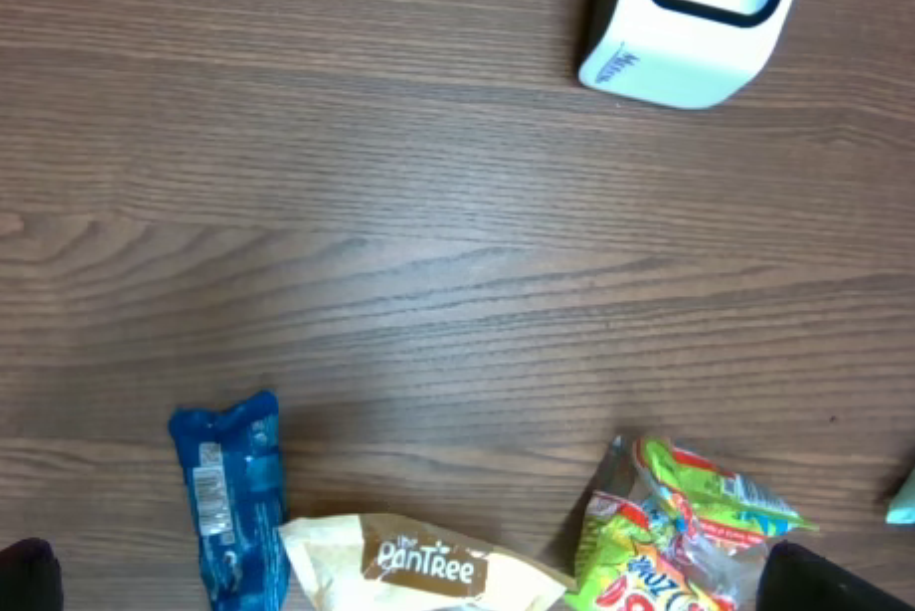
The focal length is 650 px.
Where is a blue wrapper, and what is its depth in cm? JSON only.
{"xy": [227, 440], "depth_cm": 34.8}
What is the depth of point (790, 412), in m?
0.415
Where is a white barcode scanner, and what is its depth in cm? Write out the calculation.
Pixel: (681, 42)
Edge pixels: (589, 49), (772, 49)
Size in pixels = 772 - 589 = 183 px
True size ≈ 9.3 cm
Depth = focal length × true size / size in pixels = 650 × 9.3 / 183 = 33.0 cm
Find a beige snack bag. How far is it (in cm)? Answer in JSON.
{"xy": [426, 596], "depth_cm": 34.5}
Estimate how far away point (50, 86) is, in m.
0.347
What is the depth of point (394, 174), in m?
0.373
